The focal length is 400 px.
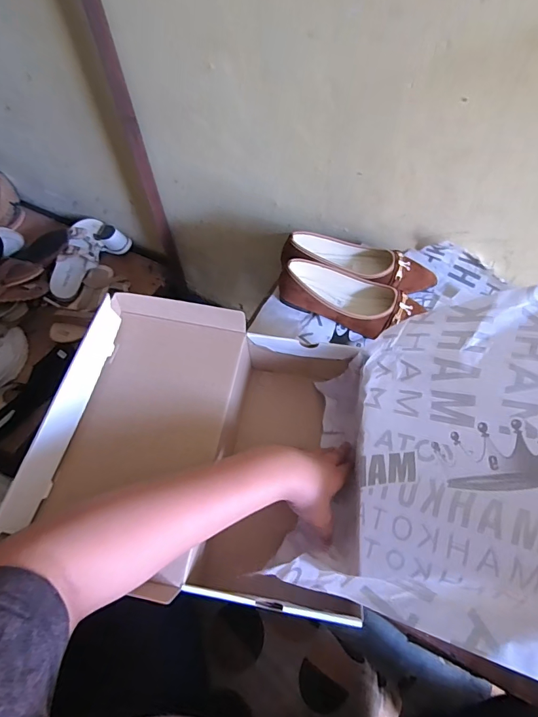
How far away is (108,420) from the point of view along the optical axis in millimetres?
437

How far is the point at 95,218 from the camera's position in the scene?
1086mm

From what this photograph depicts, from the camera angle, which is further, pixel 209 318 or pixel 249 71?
pixel 249 71

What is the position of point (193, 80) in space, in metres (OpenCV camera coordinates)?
(-0.116, -0.427, 0.594)

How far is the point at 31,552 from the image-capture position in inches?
10.33

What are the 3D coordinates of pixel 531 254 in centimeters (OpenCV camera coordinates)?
(37.6, -15.0, 56.2)

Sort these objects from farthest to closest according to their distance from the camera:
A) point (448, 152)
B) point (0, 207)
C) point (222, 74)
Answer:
point (0, 207) > point (222, 74) > point (448, 152)

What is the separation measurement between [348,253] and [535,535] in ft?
1.597

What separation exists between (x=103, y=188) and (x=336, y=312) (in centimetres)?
74.8

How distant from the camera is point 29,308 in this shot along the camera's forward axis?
0.965 m

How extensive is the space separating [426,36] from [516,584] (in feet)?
1.760

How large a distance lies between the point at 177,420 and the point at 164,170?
1.873 feet

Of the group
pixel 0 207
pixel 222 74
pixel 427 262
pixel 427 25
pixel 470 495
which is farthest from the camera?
pixel 0 207

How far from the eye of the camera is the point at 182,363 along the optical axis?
47.6 centimetres

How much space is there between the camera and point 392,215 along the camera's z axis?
2.038 ft

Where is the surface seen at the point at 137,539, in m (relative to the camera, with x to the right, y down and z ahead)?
(-0.095, 0.130, 0.291)

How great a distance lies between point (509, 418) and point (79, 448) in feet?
1.343

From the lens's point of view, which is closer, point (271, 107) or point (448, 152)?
point (448, 152)

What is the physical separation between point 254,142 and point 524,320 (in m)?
0.497

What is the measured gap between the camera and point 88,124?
0.834 meters

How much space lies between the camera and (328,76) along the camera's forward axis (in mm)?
511

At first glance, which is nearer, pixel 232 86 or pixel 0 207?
pixel 232 86

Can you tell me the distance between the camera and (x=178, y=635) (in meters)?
0.483
